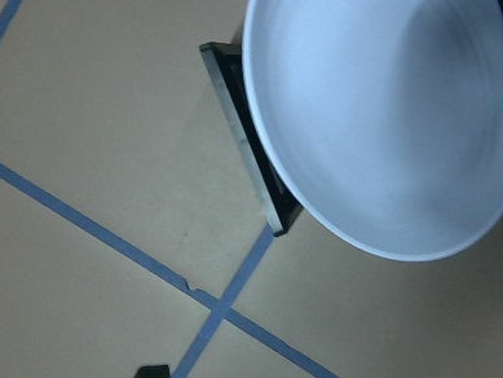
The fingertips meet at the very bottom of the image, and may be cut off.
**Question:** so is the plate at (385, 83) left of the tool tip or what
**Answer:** no

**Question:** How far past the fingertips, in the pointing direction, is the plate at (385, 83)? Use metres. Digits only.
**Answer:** 0.211

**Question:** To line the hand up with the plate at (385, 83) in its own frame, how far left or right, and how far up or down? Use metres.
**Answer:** right: 0.037 / up: 0.082

